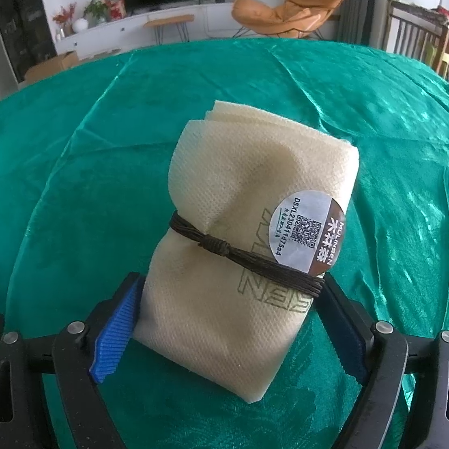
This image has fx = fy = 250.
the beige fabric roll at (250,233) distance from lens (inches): 3.6
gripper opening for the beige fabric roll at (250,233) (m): 0.066
